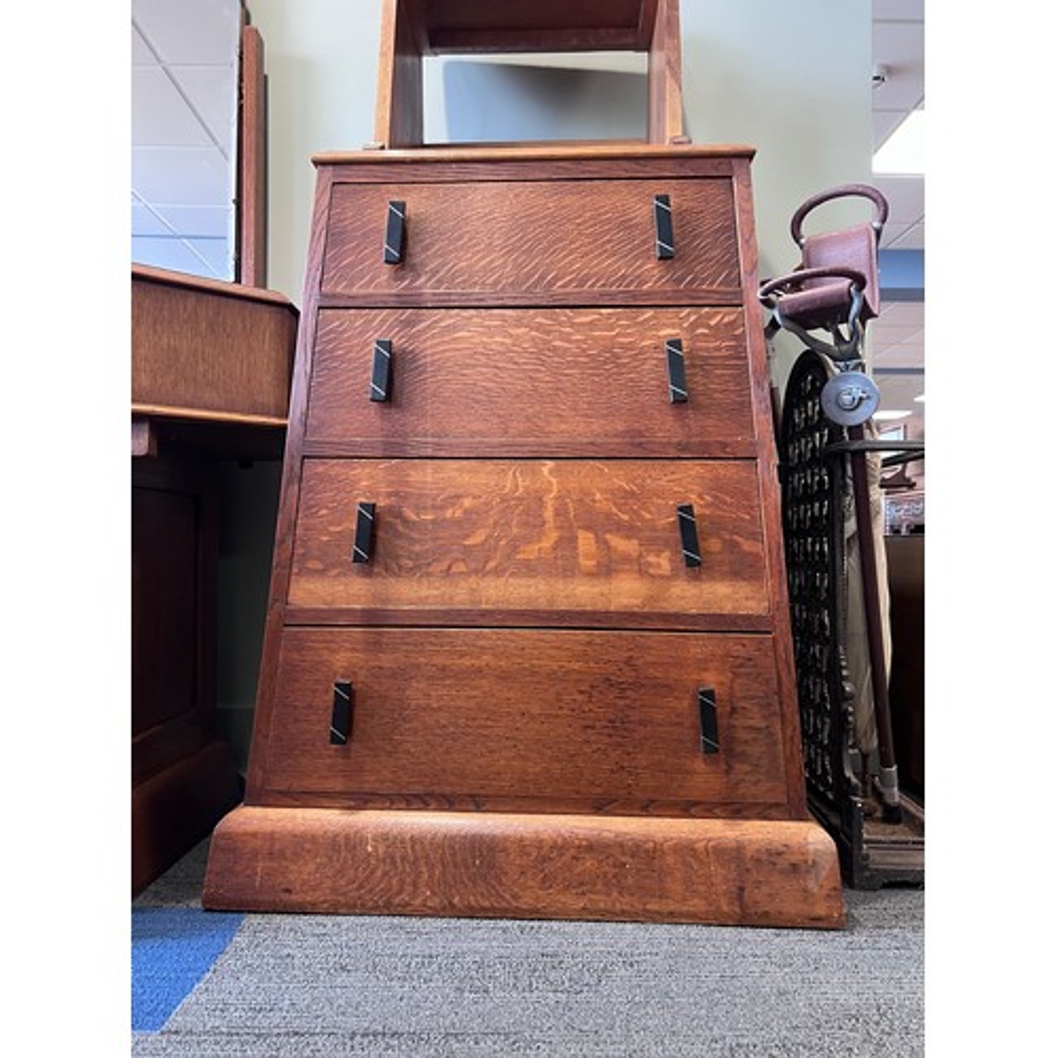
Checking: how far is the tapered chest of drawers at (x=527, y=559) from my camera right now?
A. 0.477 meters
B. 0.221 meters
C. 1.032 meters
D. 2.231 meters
C. 1.032 meters
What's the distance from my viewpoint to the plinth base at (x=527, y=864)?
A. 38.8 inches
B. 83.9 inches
A. 38.8 inches
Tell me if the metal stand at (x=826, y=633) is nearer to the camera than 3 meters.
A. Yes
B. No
A. Yes
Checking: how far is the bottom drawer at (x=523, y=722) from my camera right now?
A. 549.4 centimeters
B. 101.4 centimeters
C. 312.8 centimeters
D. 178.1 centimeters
B. 101.4 centimeters
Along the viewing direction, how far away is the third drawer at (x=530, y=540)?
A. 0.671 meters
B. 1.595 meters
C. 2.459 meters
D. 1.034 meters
D. 1.034 meters
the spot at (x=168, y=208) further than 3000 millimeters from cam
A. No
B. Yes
A. No
